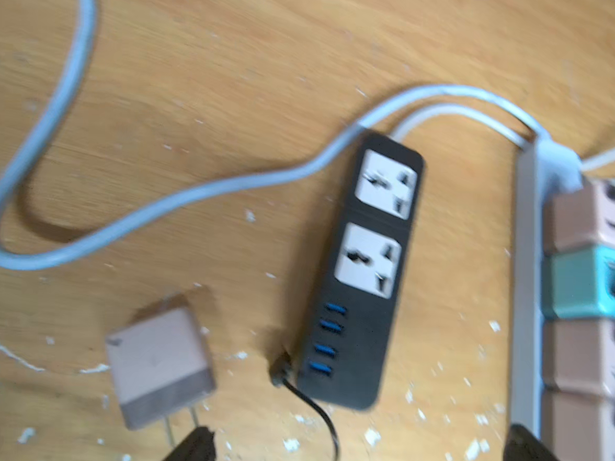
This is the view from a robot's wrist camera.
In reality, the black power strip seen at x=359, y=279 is 0.048 m wide.
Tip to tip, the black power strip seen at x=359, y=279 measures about 0.155 m.
